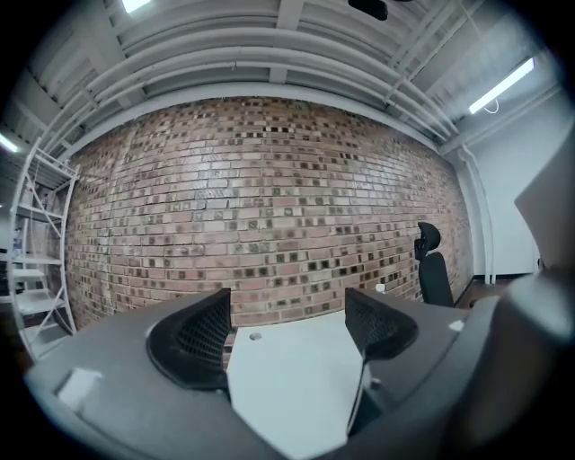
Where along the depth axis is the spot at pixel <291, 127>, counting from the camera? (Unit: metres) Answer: around 0.821 metres
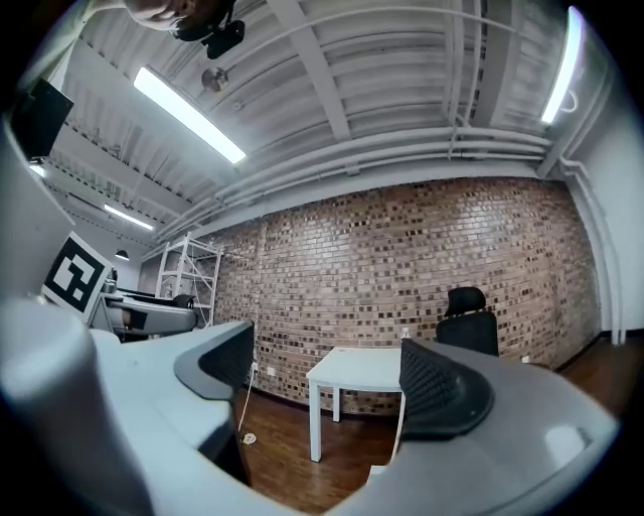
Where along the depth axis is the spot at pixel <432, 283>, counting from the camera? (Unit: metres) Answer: around 1.107 metres
